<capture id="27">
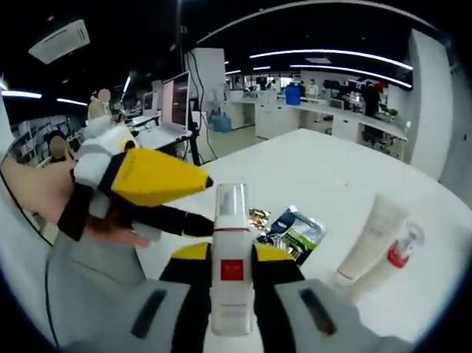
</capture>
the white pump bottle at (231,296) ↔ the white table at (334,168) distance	61.4 cm.
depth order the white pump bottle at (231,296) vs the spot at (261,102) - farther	The spot at (261,102).
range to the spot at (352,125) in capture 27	166.1 cm.
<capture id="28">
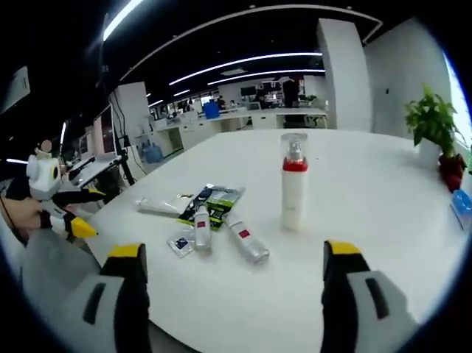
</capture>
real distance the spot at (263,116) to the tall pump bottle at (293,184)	225.5 cm.
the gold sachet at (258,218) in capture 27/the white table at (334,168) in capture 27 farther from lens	The white table.
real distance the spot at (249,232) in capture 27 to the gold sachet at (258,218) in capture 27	27.0 cm.
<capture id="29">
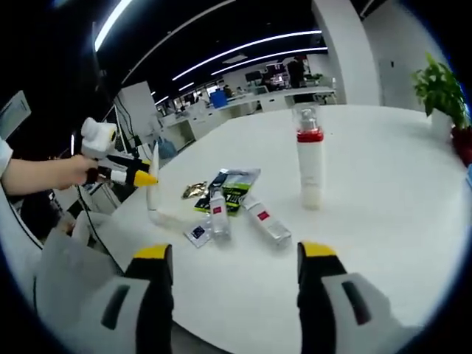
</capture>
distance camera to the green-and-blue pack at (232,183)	36.9 cm.
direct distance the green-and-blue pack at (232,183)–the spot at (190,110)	314.0 cm.
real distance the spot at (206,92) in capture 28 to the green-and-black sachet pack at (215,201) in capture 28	614.0 cm.
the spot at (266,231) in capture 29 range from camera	19.9 cm.
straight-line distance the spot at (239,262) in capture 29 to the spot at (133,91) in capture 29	532.3 cm.
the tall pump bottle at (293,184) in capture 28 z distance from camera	21.4 cm.
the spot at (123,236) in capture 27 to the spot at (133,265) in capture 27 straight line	19.6 cm.
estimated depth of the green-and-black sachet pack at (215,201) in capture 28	37.0 cm.
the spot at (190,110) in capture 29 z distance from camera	301.3 cm.
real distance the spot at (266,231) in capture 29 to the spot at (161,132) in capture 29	403.8 cm.
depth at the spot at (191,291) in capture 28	17.3 cm.
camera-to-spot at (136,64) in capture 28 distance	249.9 cm.
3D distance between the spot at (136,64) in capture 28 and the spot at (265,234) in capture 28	443.9 cm.
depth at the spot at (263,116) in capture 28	224.2 cm.
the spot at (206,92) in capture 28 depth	540.0 cm.
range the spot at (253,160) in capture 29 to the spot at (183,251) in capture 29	31.1 cm.
